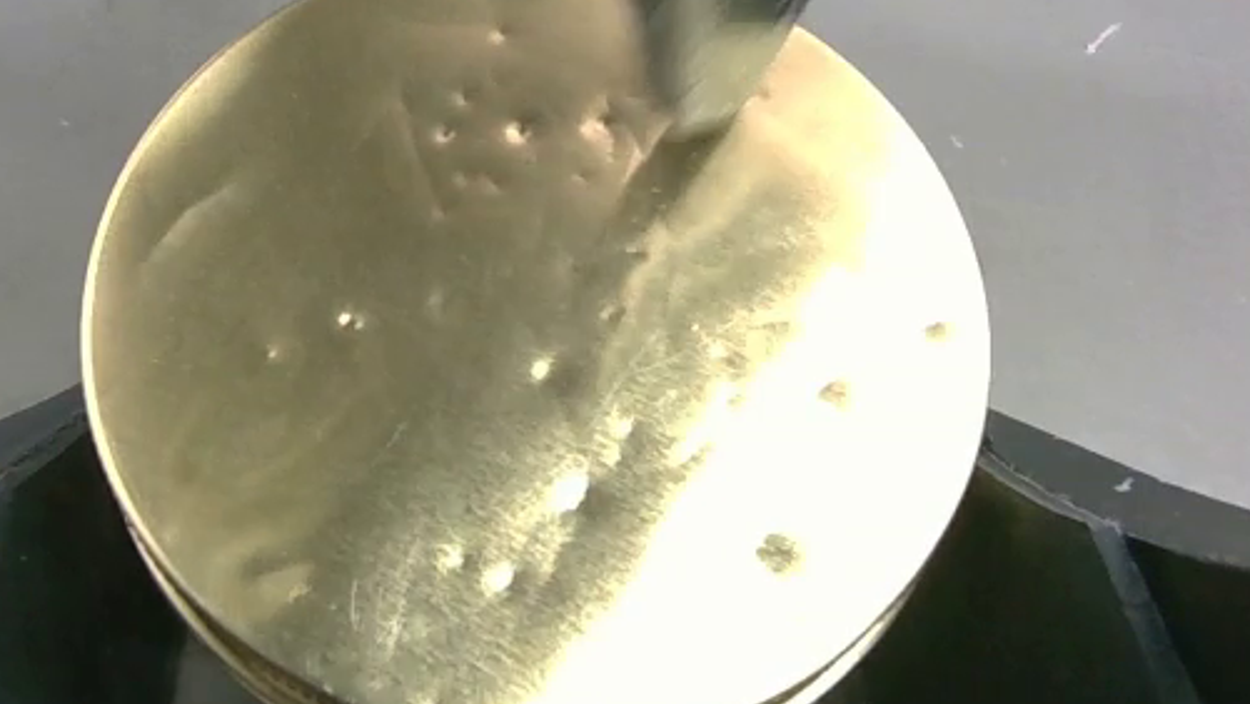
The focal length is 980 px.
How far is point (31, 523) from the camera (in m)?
0.091
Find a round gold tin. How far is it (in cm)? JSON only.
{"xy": [540, 433], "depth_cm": 7.9}
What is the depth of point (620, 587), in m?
0.073
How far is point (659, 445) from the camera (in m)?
0.079
